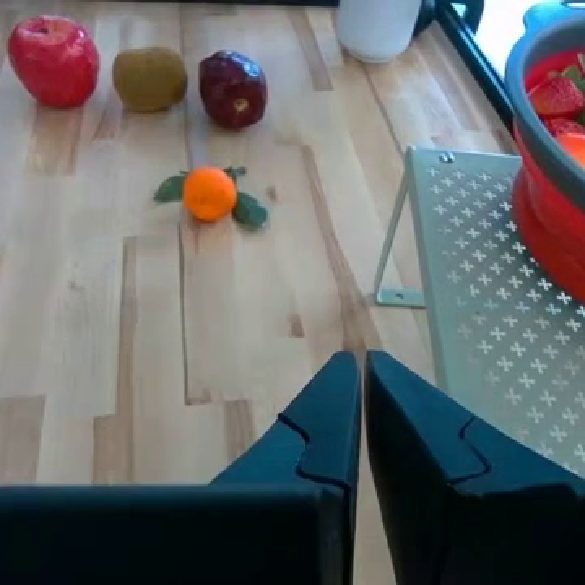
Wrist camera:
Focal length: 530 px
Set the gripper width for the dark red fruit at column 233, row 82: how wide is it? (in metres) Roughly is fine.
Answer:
About 0.06 m.
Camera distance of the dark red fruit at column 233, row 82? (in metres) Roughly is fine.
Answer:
About 0.48 m.
